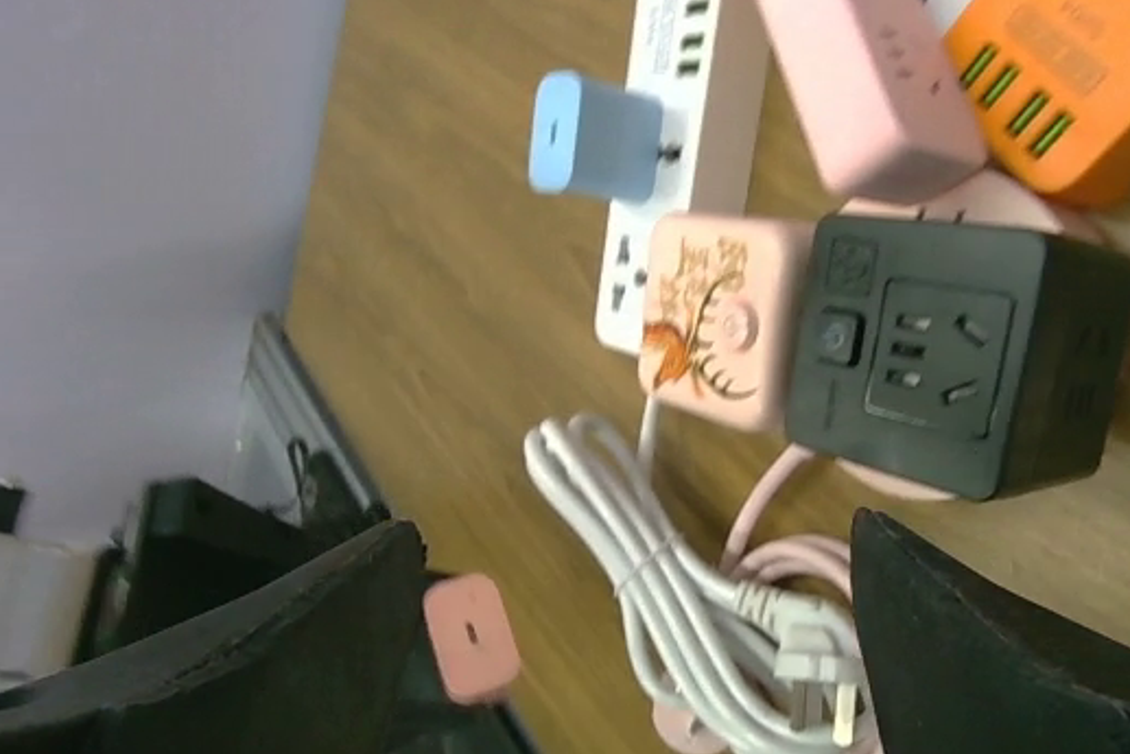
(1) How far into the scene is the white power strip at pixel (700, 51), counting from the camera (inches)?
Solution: Approx. 12.5 in
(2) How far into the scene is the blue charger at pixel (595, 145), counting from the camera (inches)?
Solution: Approx. 12.5 in
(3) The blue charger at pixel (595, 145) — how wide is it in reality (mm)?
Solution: Approx. 49 mm
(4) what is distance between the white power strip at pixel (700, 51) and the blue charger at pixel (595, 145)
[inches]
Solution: Approx. 2.1 in
